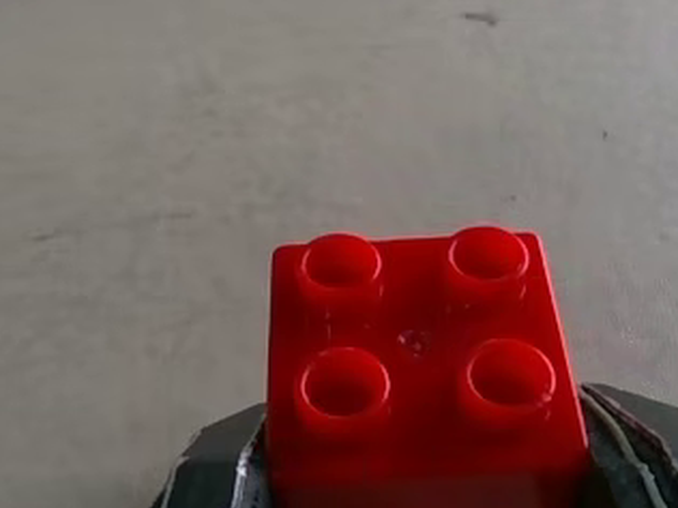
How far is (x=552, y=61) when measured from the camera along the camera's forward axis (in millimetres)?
186

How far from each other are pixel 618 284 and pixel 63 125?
11.5cm

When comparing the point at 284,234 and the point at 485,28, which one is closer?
the point at 284,234

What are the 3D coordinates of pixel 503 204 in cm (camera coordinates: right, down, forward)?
(3.0, -0.9, 15.5)

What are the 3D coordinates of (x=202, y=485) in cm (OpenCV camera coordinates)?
(-1.2, 2.1, 7.4)

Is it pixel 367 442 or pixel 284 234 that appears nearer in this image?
pixel 367 442

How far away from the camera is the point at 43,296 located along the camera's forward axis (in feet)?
0.476

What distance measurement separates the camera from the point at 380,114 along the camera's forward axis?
0.176 m

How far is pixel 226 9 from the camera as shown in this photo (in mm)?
208

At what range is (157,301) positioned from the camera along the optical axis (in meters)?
0.143

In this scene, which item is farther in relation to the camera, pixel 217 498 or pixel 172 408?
pixel 172 408

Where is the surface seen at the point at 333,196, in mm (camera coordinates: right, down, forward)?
(-1, -10, 159)

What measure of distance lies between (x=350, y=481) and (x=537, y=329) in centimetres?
2.5

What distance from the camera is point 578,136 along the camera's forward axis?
168 millimetres

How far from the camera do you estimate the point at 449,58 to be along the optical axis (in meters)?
0.188

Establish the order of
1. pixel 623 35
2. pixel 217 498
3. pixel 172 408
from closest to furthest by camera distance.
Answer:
pixel 217 498, pixel 172 408, pixel 623 35

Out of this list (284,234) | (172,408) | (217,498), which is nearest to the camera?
(217,498)

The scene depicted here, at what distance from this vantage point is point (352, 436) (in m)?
0.077

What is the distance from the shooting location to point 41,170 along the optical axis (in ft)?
0.555

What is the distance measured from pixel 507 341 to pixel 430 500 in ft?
0.056

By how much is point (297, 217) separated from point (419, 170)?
2.6 cm
